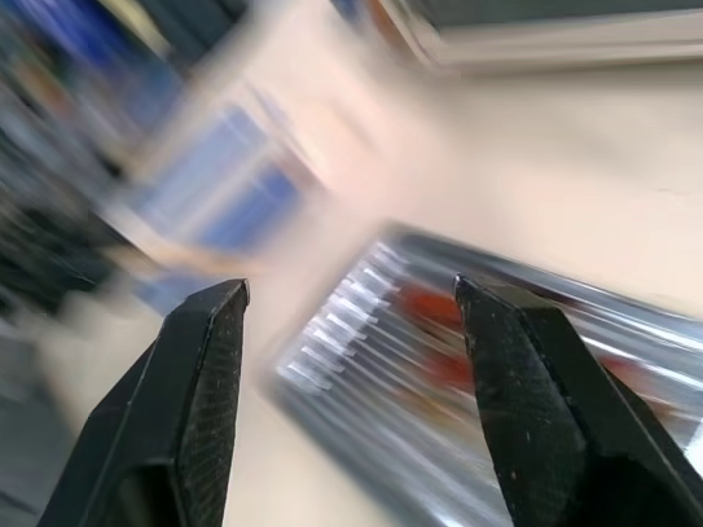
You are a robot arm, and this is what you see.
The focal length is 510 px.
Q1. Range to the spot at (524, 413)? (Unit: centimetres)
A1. 7.2 centimetres

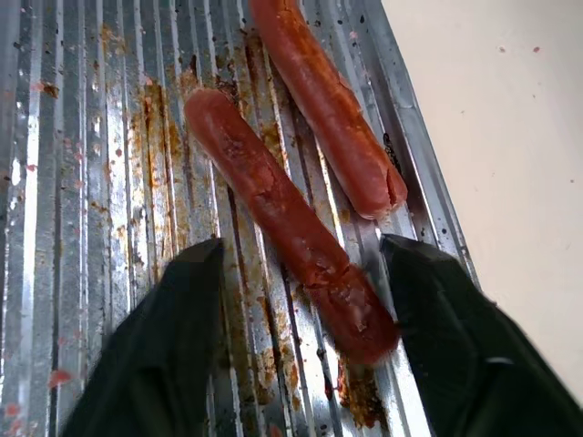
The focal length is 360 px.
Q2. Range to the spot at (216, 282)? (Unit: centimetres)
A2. 9.8 centimetres

